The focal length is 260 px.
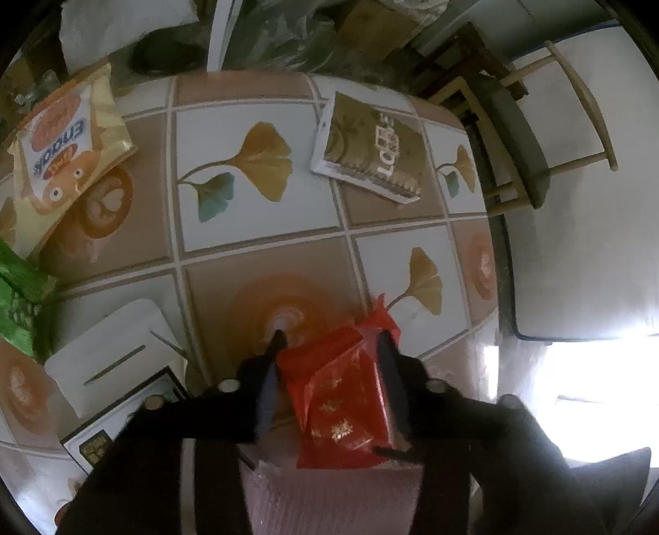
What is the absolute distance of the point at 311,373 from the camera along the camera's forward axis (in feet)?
0.326

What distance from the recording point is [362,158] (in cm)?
13.4

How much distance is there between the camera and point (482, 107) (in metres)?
0.448

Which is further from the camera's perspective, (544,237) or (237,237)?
(544,237)

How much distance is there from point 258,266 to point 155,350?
0.225ft

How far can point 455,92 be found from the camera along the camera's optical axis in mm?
487

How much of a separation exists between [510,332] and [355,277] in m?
1.288

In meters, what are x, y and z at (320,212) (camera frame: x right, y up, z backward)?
(-0.005, 0.032, -0.148)

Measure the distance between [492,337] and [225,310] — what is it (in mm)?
239

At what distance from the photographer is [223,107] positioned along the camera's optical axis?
0.422 ft

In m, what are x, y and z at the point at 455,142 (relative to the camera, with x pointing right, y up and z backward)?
(0.129, 0.129, -0.219)

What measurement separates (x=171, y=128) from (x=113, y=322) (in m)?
0.112

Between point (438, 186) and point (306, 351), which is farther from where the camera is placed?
point (438, 186)

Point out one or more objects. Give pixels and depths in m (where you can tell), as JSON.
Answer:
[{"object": "gold-printed box", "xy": [370, 150], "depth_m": 0.135}, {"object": "white card", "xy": [111, 350]}, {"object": "cream snack bag", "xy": [65, 141]}, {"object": "wooden chair", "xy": [538, 133]}, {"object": "table", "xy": [262, 229], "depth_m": 0.133}, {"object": "green wrapper", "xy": [15, 296]}]

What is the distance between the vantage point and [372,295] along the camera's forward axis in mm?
156

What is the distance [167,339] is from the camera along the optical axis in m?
0.105

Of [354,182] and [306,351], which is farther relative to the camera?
[354,182]

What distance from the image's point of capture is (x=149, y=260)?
10.6 cm
